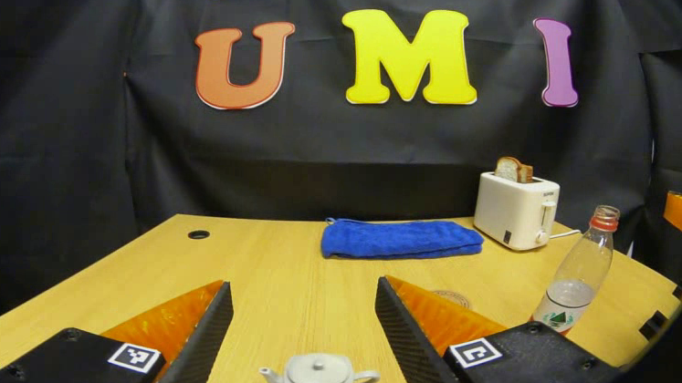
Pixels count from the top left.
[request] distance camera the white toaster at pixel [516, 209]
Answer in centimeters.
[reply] 54.1 centimeters from the camera.
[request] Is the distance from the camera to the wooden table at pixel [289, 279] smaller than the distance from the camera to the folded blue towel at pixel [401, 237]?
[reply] yes
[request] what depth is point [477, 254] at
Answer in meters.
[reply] Its depth is about 0.561 meters.
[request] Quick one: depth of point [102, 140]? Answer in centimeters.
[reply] The camera is 65.8 centimeters from point [102, 140].
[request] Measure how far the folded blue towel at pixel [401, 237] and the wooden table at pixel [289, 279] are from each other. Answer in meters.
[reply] Close to 0.254 meters.
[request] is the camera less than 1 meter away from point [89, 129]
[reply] yes
